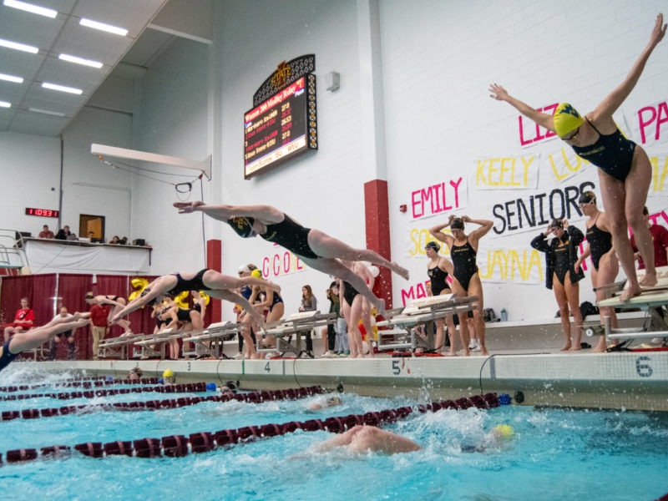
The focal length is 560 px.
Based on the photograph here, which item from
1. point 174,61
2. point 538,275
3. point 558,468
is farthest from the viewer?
point 174,61

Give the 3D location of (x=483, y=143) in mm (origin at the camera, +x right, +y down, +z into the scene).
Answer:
(2186, -1566, 8153)

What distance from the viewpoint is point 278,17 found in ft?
41.3

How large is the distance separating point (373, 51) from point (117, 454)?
8368 mm

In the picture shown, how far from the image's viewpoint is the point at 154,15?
12.3 m

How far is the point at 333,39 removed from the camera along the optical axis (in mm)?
10953

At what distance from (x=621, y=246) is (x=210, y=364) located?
20.3ft

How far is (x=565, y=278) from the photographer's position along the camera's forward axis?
19.4ft

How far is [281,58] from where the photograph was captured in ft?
40.6

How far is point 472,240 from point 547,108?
7.49 ft

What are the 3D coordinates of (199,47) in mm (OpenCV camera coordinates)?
(-3885, -5859, 16115)

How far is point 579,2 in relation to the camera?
7.10 metres

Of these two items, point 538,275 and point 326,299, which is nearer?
point 538,275

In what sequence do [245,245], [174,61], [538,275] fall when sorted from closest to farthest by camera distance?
[538,275] → [245,245] → [174,61]

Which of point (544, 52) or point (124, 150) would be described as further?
point (124, 150)

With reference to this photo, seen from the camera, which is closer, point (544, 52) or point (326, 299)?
point (544, 52)

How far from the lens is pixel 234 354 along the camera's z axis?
13.7 metres

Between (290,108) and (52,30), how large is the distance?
585 cm

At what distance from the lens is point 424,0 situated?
30.3 feet

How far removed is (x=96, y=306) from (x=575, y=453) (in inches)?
537

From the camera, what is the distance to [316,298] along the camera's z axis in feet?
33.9

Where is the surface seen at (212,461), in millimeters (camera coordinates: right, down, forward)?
(-703, 1220, 3237)

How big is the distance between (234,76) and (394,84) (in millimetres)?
5839
